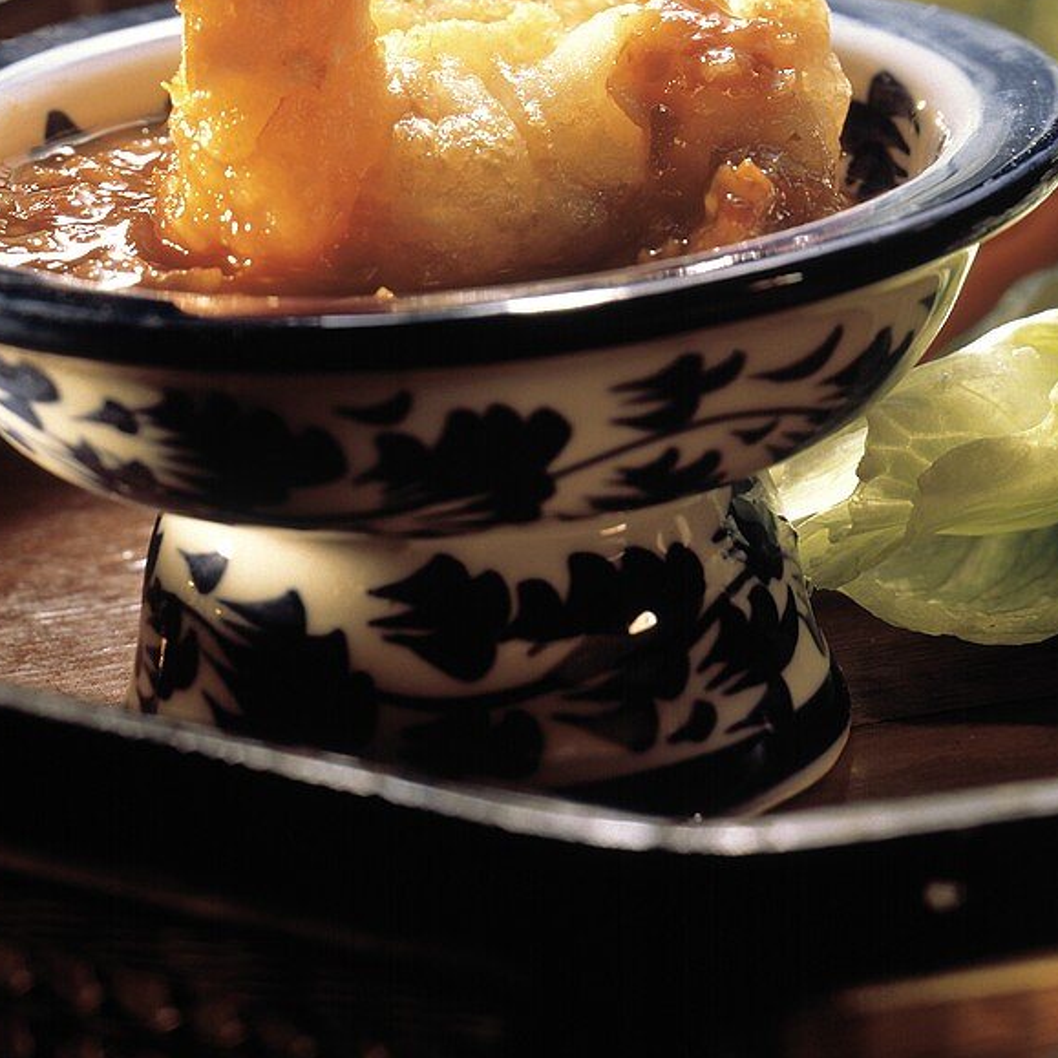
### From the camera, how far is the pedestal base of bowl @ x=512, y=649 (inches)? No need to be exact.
11 in

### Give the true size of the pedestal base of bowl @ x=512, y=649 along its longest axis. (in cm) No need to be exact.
6 cm

